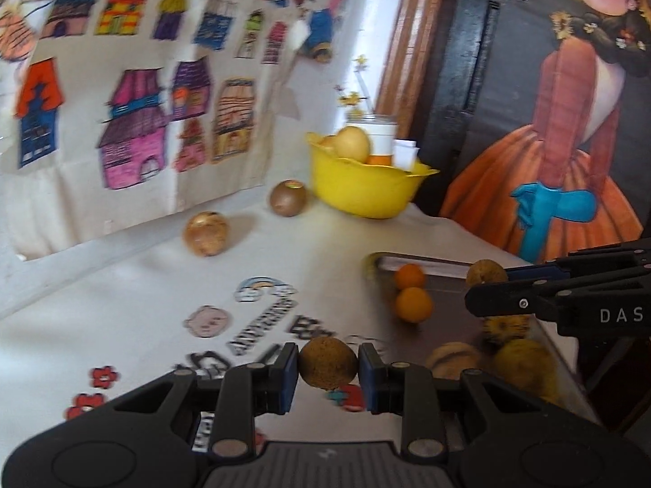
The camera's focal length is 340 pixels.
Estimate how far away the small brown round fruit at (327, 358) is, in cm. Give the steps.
True size ≈ 2.4 cm
Opposite edges: (327, 336), (327, 389)
Size in the image = 389 - 336 = 53 px
Distance = focal length · true size / size in the image = 340 · 2.4 / 53 = 15.4 cm
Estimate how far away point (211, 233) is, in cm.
31.8
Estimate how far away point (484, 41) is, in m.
0.601
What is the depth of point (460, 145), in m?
0.742
